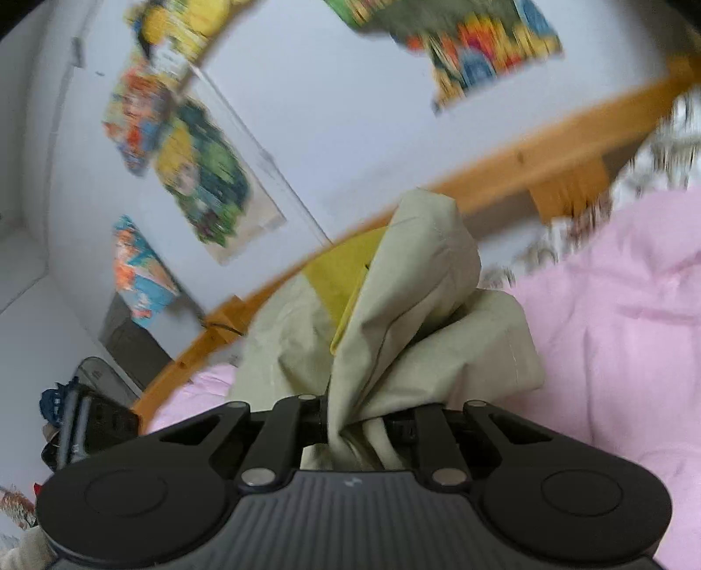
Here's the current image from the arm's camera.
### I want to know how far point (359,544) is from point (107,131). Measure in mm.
1078 millimeters or so.

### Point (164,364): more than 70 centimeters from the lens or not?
yes

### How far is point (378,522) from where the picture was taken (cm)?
About 4.5 centimeters from the camera.

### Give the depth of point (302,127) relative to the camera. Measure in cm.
48.6 centimeters, roughly.

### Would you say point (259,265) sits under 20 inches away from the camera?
no

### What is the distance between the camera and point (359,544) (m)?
0.041 meters from the camera.

